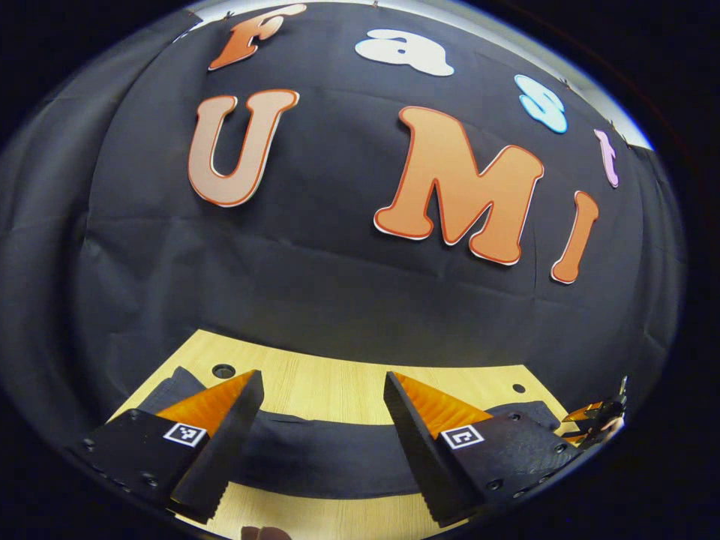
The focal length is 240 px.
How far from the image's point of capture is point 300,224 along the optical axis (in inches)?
19.11

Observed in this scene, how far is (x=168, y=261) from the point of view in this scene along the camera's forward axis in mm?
514

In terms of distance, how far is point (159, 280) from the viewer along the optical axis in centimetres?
52.2

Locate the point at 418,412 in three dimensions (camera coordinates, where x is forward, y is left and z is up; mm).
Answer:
(97, -32, -79)

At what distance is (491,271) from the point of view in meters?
0.553

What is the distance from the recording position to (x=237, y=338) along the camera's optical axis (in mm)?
646

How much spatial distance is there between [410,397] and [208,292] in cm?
65.0

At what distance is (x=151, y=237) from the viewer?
0.470 metres

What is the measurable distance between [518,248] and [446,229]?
224 mm

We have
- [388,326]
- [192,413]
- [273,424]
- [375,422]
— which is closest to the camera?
[192,413]

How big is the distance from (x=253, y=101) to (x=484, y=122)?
0.518 metres

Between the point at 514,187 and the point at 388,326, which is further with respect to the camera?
the point at 388,326

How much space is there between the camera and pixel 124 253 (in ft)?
1.452

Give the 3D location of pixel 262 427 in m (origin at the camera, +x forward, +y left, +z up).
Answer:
(0.338, 0.174, -0.346)

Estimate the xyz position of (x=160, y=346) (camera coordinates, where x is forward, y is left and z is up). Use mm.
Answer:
(556, 656, -292)

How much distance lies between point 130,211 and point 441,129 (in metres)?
0.813

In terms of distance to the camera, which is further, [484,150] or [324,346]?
[324,346]

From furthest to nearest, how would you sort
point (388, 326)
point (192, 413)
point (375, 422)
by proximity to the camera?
point (388, 326) → point (375, 422) → point (192, 413)

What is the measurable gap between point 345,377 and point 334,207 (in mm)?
501

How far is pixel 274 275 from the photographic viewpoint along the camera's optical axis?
547 millimetres

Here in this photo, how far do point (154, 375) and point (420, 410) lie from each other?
590mm

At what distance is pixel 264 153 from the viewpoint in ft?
1.346

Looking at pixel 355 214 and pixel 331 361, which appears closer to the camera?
pixel 355 214
